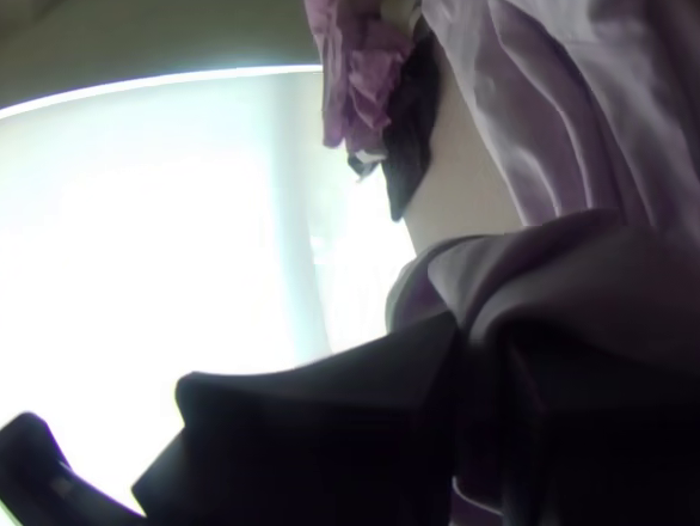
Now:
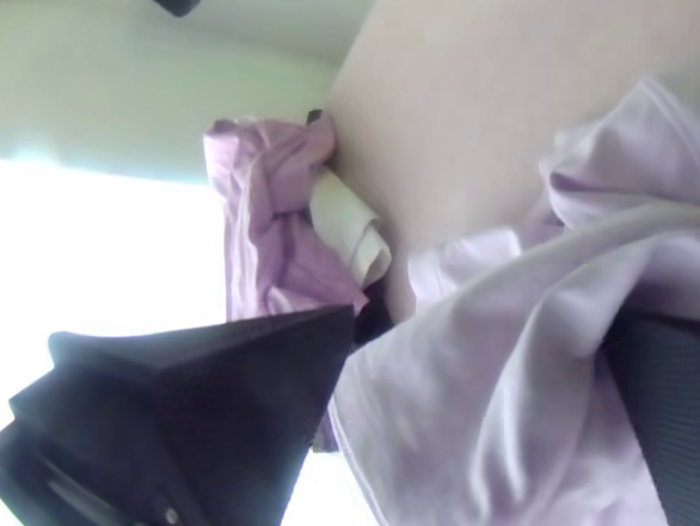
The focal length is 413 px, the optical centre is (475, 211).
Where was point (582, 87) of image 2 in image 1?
out of view
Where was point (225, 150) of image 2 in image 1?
out of view
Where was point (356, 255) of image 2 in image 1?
[408, 21]
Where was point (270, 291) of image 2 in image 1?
[351, 54]
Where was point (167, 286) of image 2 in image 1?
[284, 134]
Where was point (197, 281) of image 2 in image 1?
[310, 129]
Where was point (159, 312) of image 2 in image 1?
[277, 152]
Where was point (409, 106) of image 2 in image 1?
out of view
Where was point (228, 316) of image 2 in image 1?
[326, 96]
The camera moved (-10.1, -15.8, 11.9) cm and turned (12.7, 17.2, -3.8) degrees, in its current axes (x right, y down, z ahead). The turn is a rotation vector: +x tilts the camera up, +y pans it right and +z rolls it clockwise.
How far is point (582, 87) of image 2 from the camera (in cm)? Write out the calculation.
Match in image 1: out of view, so can't triangulate
Estimated depth: about 20.6 cm
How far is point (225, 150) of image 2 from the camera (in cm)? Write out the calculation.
Match in image 1: out of view, so can't triangulate
Estimated depth: about 38.7 cm
